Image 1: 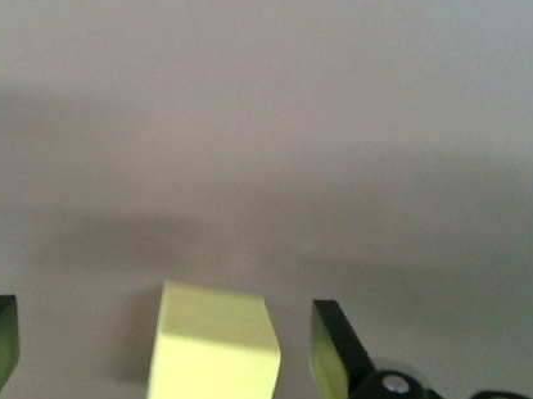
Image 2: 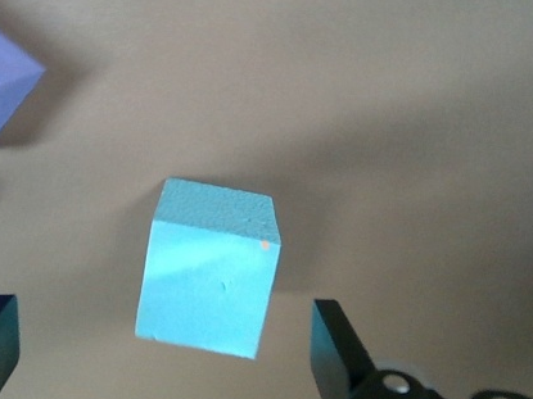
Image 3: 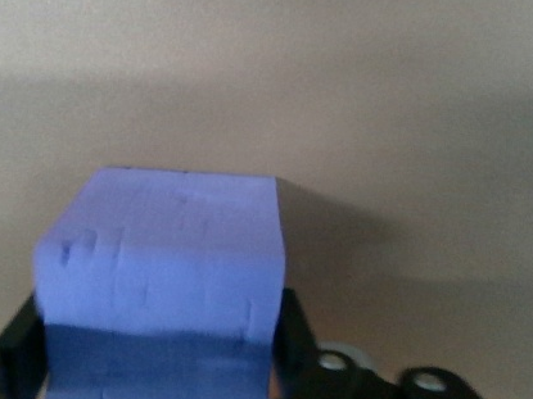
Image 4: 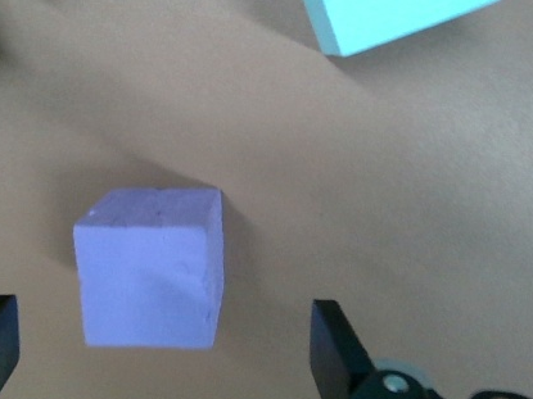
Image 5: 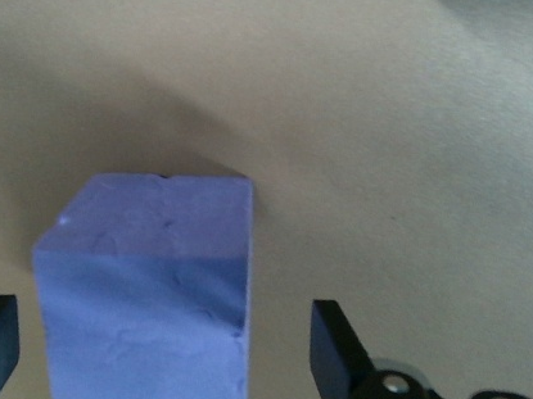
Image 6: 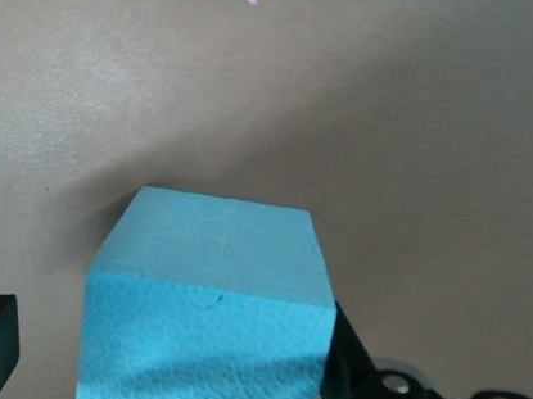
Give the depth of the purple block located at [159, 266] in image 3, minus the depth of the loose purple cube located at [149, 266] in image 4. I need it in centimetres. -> -10.0cm
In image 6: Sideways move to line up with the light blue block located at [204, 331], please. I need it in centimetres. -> 1.2cm to the right
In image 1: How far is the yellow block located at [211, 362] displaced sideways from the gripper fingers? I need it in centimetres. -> 1.7cm to the right
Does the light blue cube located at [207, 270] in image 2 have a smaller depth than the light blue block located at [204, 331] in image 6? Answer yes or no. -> no
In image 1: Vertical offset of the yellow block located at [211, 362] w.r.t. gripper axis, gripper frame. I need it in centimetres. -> 5.5cm down
